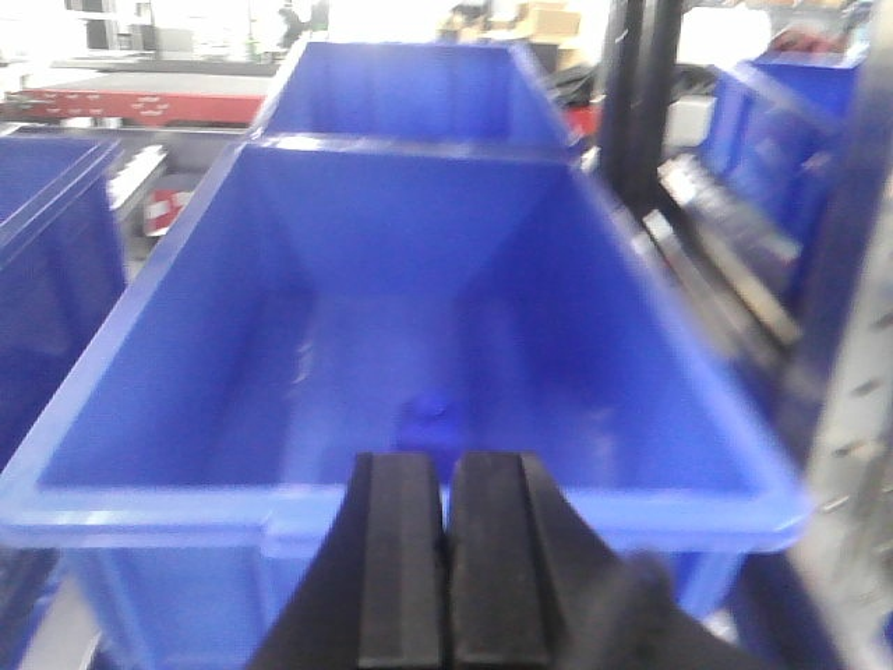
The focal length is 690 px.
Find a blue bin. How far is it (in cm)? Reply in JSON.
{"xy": [339, 303], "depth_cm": 74.3}
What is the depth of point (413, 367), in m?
0.656
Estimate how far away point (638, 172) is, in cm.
103.0
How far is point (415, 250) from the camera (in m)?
0.734
